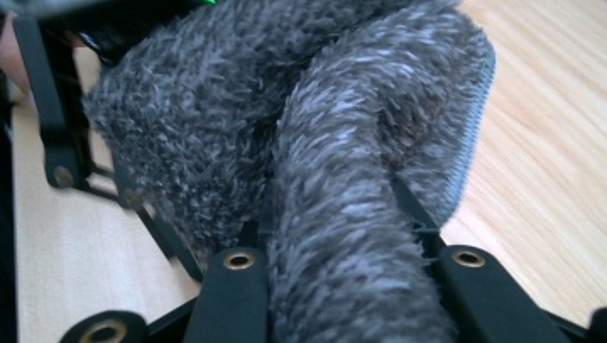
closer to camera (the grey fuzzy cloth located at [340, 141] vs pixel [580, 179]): The grey fuzzy cloth located at [340, 141]
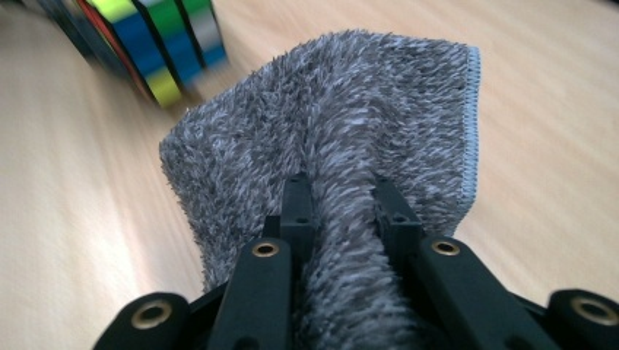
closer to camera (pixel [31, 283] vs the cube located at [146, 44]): Pixel [31, 283]
